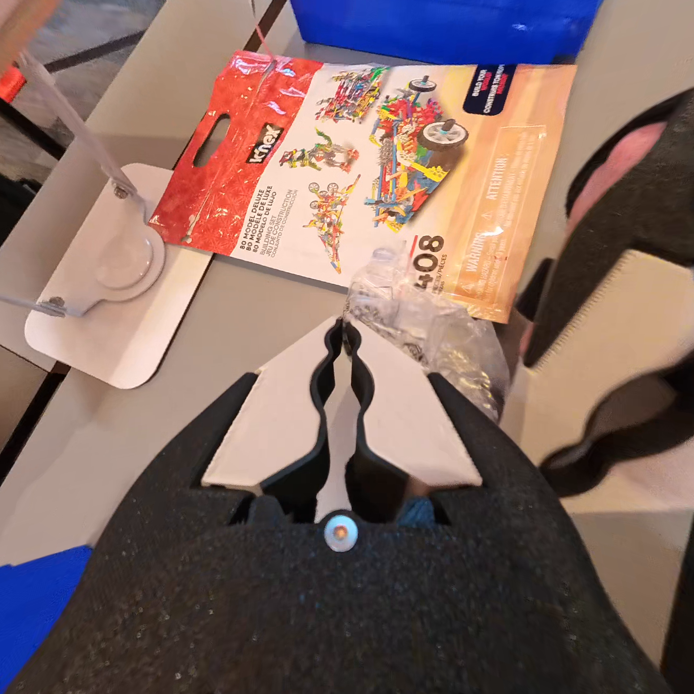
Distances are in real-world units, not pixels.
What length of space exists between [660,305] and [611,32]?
0.392 metres

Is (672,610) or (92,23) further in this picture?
(92,23)

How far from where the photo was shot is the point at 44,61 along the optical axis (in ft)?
6.708

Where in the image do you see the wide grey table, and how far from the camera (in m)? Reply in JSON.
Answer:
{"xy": [244, 356], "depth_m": 0.259}

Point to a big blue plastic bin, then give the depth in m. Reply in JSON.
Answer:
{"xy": [432, 30], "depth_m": 0.270}

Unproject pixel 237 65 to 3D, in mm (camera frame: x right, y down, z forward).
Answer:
(-126, -323, 334)

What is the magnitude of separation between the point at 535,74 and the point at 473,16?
0.237 feet

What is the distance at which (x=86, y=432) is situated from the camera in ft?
0.871

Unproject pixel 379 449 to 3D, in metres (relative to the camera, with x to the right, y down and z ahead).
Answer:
(0.008, 0.025, 0.070)

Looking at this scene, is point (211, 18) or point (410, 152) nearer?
point (410, 152)

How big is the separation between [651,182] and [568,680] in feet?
0.323

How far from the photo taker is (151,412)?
26.0 centimetres

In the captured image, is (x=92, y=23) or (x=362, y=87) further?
(x=92, y=23)

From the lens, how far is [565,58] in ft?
0.888

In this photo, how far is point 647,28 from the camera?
27.1 centimetres

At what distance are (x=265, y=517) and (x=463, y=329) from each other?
0.119 m

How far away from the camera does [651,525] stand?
188mm

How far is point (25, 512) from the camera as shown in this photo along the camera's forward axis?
0.257 metres

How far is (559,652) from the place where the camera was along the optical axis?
1.53 inches
